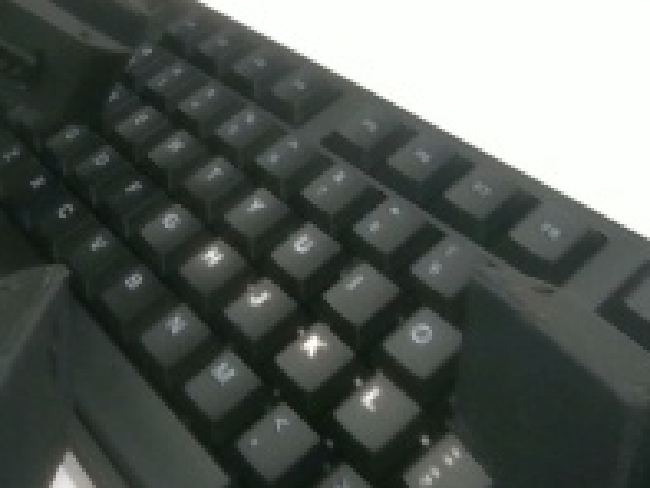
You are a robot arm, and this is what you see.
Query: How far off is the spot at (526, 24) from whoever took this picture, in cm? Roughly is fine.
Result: 26 cm
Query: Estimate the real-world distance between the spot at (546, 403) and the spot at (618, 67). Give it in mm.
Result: 186 mm
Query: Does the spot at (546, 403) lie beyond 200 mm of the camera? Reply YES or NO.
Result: NO
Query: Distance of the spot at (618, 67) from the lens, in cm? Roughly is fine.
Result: 24 cm
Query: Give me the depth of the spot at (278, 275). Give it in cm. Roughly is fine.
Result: 18 cm
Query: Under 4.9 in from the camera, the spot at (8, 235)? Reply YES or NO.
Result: NO
